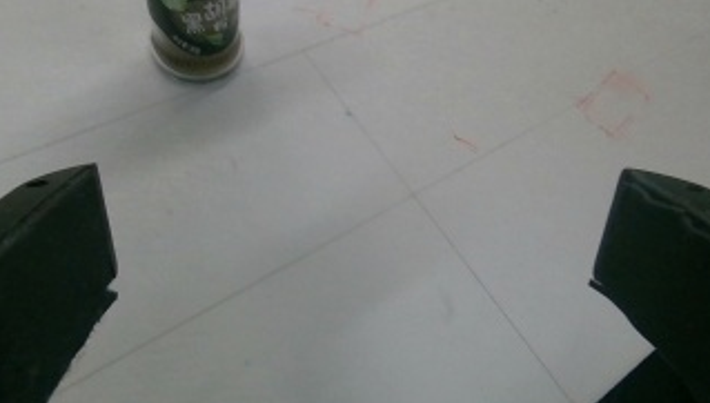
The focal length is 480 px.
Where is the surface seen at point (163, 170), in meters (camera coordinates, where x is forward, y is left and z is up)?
(0.194, 0.078, 0.013)

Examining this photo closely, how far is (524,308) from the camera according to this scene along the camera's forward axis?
20.0 cm

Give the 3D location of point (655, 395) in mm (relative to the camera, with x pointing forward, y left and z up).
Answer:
(195, -119, -77)

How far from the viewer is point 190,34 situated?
0.632 feet

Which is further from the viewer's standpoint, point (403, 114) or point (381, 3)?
point (381, 3)

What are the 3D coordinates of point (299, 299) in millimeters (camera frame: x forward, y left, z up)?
(181, 21, -37)

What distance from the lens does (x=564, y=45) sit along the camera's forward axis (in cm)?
28.3

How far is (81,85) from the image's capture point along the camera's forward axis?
0.672 ft

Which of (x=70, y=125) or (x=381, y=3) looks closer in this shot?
(x=70, y=125)

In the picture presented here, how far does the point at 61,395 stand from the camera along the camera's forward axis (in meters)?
0.15

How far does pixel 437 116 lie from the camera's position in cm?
23.9

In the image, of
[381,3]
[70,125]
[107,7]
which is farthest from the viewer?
[381,3]

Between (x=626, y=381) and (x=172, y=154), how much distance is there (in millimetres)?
206

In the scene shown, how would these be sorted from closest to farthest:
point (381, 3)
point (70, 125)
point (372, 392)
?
point (372, 392) < point (70, 125) < point (381, 3)

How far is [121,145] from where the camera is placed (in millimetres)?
195

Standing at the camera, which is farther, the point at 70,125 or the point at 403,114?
the point at 403,114

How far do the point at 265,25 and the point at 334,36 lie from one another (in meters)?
0.04

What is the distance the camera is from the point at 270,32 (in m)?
0.24

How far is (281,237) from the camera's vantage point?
0.19 metres

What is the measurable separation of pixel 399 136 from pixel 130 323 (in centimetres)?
13.9

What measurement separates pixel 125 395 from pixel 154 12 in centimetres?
14.4

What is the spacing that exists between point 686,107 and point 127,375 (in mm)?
307

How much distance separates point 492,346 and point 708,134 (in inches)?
7.27
